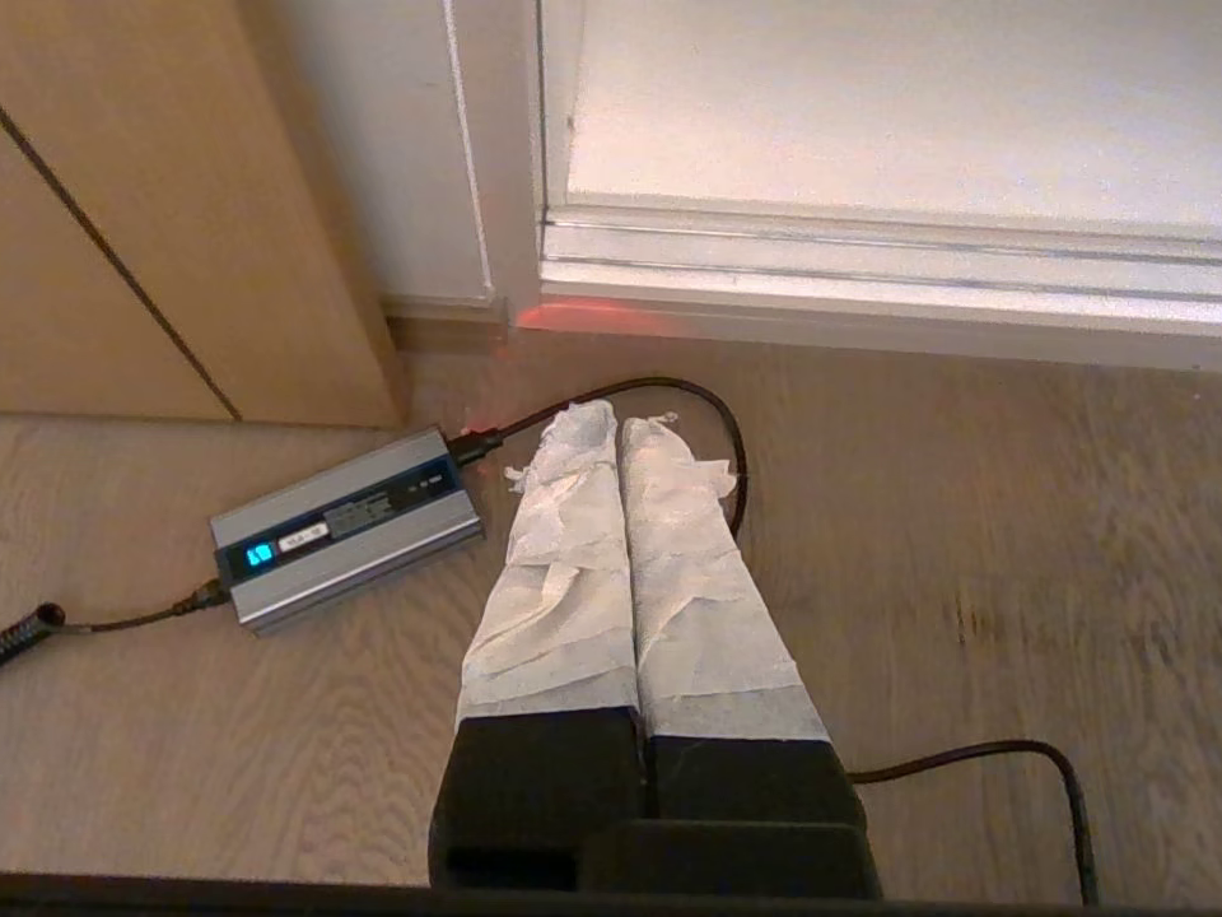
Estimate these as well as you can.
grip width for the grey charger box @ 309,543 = 11.3 cm
